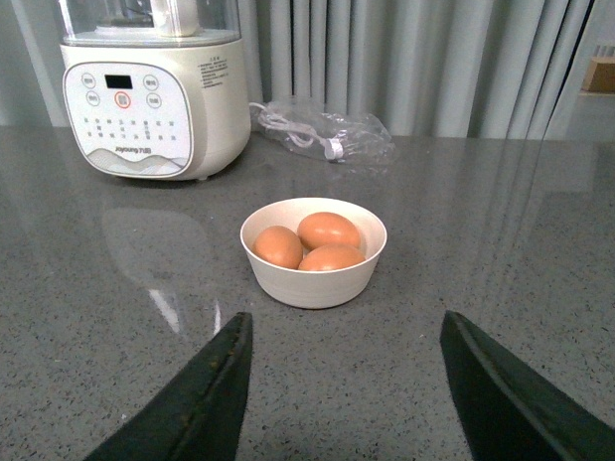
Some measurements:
Pixel (11, 387) and the white bowl @ (312, 281) sit about 20.5 cm from each other.
Pixel (127, 112) and pixel (245, 453) sit about 38.8 cm from each other.
Pixel (247, 175) and pixel (202, 353) sit about 48.8 cm from each other.
Pixel (131, 267) and pixel (242, 445) sit about 21.0 cm from each other.
